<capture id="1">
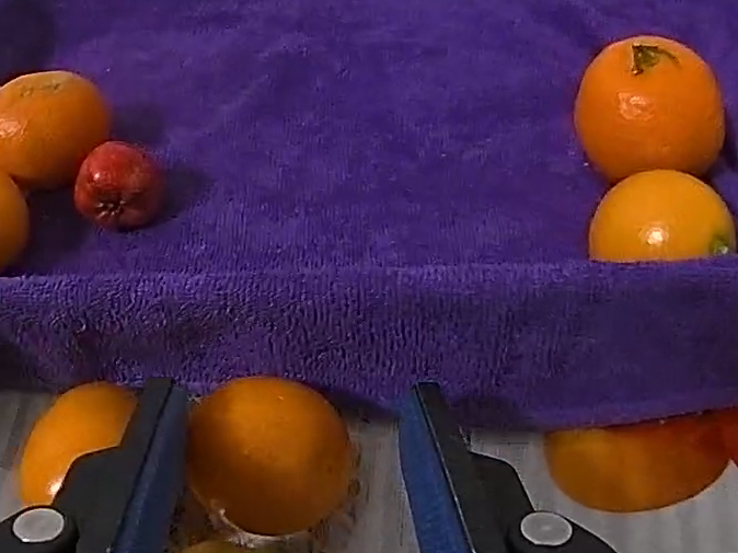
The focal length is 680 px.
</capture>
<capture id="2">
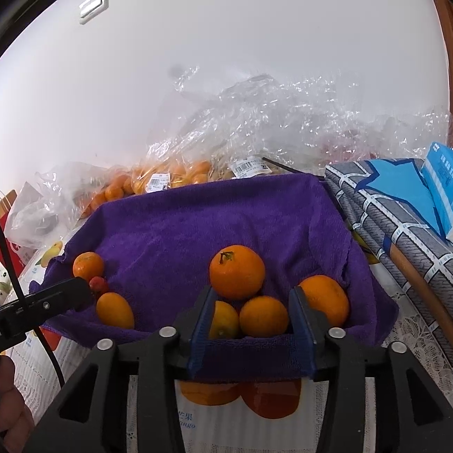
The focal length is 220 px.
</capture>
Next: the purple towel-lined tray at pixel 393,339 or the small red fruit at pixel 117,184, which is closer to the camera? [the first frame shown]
purple towel-lined tray
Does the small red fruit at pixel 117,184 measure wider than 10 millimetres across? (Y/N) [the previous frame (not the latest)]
Y
